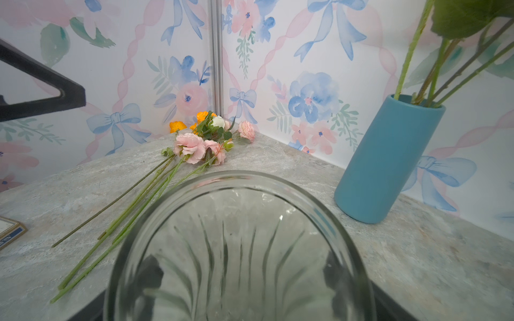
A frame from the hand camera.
the vase at (393, 144) distance from lens (cm):
28
TCP lateral offset to the vase at (393, 144) (cm; count left as positive):
-24
